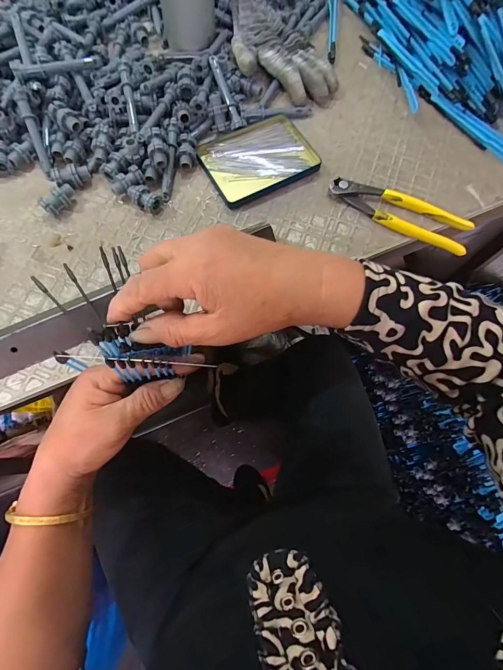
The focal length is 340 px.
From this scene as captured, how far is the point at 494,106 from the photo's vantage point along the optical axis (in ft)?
1.446

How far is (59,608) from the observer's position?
0.251 metres

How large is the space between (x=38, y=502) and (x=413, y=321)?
11.45 inches

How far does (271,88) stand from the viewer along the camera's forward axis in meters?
0.443

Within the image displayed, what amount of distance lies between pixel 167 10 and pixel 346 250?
38.4cm

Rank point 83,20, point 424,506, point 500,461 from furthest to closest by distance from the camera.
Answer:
point 424,506
point 83,20
point 500,461

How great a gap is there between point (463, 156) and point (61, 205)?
1.601 feet

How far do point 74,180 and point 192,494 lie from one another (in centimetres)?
45.2

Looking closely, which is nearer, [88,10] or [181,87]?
[181,87]

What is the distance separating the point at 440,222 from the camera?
1.297 feet

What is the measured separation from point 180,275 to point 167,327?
0.038 meters

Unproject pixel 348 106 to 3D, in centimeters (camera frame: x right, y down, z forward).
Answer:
(13.0, -30.5, 45.4)

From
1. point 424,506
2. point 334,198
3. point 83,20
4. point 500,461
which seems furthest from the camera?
point 424,506

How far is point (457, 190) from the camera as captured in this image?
0.411 meters

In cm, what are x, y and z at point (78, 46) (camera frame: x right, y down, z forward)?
(-21.8, -36.4, 42.9)

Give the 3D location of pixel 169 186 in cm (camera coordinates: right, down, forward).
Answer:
(-9.6, -17.4, 39.8)

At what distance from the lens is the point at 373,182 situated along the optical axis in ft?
1.365

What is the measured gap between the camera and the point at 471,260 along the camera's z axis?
2.420 ft

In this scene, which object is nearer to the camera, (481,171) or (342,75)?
(481,171)

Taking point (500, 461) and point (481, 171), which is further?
point (481, 171)

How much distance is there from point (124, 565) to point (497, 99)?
79.0 cm

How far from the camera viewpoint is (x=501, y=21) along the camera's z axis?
16.26 inches

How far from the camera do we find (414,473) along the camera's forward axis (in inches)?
30.05
